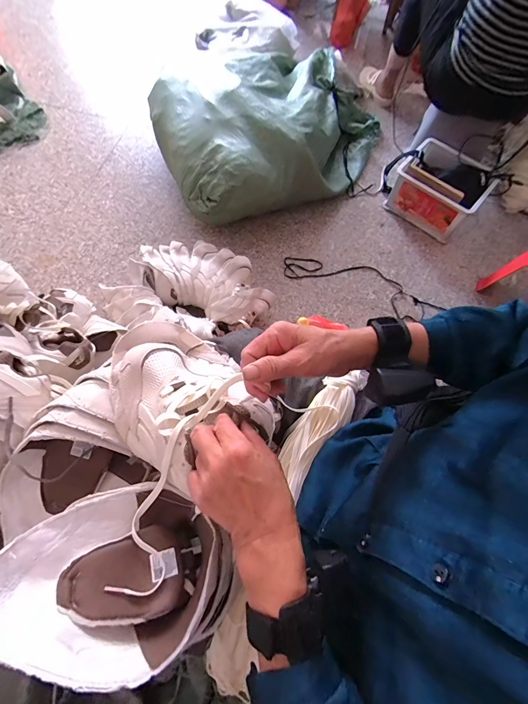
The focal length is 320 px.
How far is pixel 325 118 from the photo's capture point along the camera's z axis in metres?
1.112

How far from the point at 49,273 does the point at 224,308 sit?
0.623 meters

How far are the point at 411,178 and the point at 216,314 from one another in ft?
2.670

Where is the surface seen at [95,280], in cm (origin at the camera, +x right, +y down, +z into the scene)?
(-55.1, -23.5, 103.2)

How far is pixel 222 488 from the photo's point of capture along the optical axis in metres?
0.275

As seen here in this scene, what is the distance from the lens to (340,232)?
3.805ft

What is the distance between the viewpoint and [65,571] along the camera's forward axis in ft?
0.987

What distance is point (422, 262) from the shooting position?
3.674 feet

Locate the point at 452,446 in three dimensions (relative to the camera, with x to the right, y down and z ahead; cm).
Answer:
(16.9, 8.4, 28.2)

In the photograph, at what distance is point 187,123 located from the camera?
960mm

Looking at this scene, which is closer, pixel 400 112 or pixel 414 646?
pixel 414 646

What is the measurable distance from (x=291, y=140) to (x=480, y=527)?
3.469 ft

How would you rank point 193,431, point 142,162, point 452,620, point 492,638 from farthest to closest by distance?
point 142,162 → point 193,431 → point 452,620 → point 492,638

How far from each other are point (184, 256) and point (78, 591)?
823 millimetres

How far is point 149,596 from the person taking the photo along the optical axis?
31.0 cm

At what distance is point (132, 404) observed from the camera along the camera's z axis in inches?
14.54

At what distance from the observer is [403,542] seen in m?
0.247

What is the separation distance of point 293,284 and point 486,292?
682 mm

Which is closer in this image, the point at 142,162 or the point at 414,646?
the point at 414,646

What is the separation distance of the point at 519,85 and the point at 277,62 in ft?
2.774

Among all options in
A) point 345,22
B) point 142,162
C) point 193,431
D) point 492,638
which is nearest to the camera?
point 492,638

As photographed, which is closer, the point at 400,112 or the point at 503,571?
the point at 503,571

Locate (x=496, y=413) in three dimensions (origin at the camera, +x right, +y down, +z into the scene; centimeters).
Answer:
(19.3, 5.1, 26.2)
